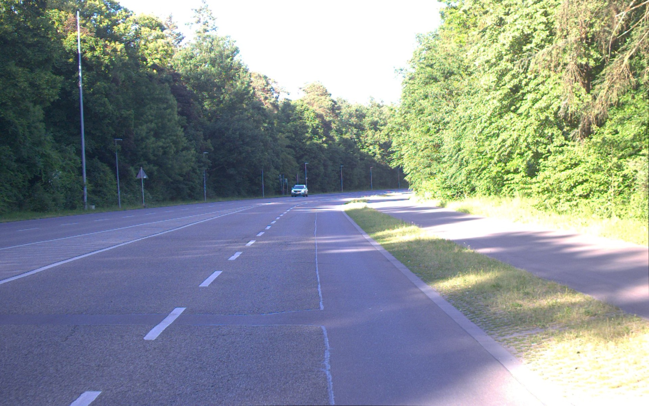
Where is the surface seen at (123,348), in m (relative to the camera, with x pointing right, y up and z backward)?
(-1.86, -1.39, -10.86)

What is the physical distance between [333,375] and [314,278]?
9.45 meters

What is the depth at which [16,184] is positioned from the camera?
6596 cm

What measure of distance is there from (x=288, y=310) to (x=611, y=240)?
51.6ft

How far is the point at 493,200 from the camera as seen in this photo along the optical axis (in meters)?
59.4

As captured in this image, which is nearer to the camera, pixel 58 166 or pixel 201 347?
pixel 201 347

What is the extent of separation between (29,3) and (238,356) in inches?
2098

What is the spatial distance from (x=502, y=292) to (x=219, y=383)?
7.88m

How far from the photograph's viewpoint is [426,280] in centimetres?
1903

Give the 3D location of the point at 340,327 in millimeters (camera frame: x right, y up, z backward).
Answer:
(197, -1409, -12810)

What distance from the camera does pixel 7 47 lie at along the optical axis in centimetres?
5859

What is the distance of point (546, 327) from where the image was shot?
41.2 feet

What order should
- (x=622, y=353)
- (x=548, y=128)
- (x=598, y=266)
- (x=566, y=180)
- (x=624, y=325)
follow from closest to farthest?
(x=622, y=353) → (x=624, y=325) → (x=598, y=266) → (x=566, y=180) → (x=548, y=128)

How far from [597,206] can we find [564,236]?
5328mm

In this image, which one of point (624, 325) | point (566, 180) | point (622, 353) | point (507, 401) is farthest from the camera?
point (566, 180)

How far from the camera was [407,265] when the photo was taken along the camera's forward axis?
22.4 m

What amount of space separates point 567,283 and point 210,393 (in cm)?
1019

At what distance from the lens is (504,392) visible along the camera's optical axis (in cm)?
886

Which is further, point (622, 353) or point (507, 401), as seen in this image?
point (622, 353)

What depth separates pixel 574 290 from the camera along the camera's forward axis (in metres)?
16.1

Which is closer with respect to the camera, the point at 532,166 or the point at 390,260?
the point at 390,260

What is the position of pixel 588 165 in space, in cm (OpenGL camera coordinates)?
(895, 112, -3892)

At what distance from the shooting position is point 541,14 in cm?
4213
